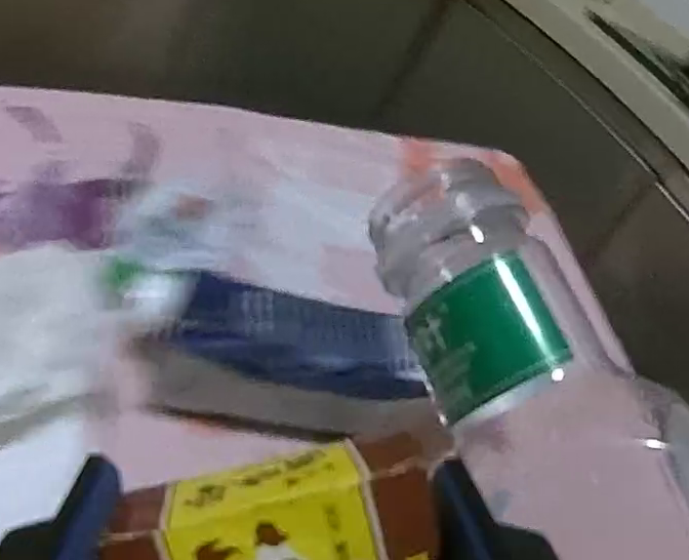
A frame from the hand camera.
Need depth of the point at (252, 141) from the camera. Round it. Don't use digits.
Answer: forty-two centimetres
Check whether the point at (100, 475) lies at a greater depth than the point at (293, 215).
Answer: nope
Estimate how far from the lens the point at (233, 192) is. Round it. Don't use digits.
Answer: thirty-seven centimetres
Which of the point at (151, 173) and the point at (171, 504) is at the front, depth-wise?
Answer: the point at (171, 504)
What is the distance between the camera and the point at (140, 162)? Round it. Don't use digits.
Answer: thirty-six centimetres
